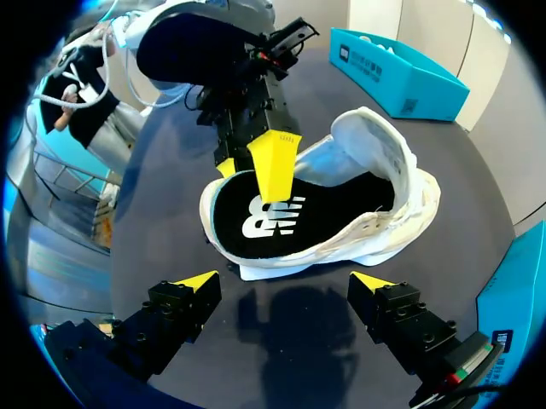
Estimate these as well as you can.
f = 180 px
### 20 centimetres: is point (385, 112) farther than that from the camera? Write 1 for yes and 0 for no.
1

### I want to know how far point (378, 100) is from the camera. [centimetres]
32.9

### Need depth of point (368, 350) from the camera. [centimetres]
15.2

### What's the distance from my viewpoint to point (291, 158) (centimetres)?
9.7

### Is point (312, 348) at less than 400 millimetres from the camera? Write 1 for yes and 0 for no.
1

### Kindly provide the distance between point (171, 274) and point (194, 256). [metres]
0.049

